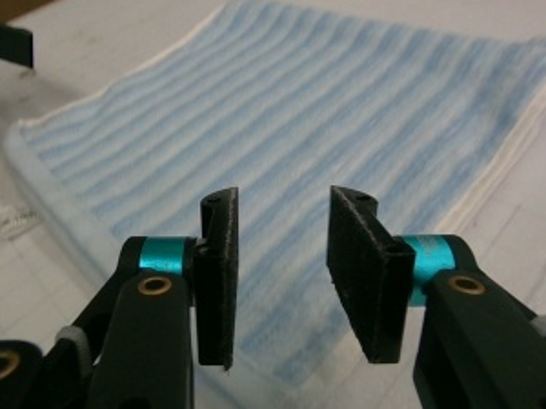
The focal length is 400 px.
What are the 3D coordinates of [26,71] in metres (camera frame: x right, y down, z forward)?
(-0.235, -0.127, 0.359)

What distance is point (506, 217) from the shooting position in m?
0.17

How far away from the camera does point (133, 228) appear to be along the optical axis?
197 millimetres

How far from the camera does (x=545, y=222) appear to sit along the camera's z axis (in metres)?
0.17

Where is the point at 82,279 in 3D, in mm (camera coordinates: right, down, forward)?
(-90, 35, 181)

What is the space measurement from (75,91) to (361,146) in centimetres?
23.9

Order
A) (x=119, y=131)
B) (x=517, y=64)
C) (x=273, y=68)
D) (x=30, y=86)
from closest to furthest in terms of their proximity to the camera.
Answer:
(x=517, y=64)
(x=119, y=131)
(x=273, y=68)
(x=30, y=86)

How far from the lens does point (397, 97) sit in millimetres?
242

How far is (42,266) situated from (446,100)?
23.6cm

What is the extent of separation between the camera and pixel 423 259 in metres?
0.08

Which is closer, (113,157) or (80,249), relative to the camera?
(80,249)

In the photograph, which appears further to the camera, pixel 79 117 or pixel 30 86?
pixel 30 86

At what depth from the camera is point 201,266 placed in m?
0.07

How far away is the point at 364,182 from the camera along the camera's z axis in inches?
7.74

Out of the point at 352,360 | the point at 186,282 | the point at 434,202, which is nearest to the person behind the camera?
the point at 186,282

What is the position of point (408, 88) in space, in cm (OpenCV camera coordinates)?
(8.2, -7.1, 24.6)

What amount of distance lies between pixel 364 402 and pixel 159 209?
0.428ft

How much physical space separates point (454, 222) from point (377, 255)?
4.58 inches

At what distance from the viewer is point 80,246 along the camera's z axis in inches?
7.67

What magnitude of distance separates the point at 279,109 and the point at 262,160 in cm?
4.7

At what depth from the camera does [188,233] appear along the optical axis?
0.19 metres

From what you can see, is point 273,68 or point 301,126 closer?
point 301,126

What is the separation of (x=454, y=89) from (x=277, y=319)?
0.17 meters
